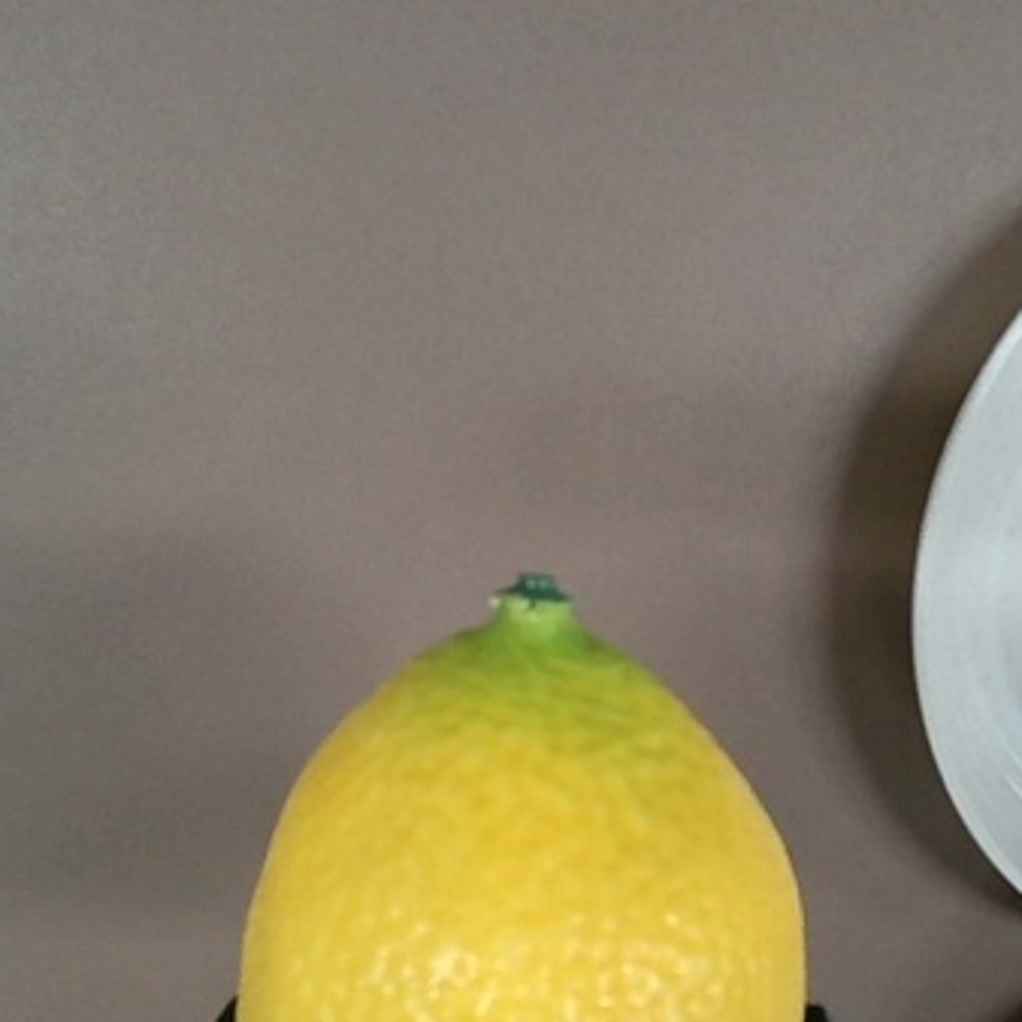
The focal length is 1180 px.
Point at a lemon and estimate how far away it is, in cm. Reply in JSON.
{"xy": [521, 993], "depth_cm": 10.8}
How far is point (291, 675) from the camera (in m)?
0.263
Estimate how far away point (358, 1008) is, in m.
0.110
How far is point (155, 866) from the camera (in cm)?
27.0
